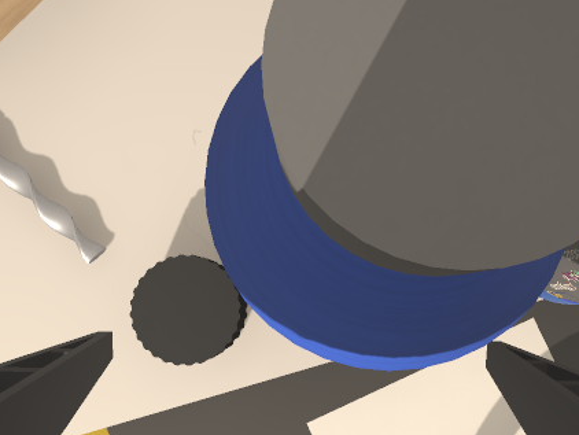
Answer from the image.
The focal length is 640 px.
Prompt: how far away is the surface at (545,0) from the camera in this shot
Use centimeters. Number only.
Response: 4.7

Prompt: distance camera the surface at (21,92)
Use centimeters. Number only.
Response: 21.6

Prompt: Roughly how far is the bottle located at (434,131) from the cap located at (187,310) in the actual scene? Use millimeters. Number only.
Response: 148

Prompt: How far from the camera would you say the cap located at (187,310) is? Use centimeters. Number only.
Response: 18.5

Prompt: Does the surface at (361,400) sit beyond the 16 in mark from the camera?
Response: no

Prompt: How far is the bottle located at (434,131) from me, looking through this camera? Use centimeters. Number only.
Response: 4.6

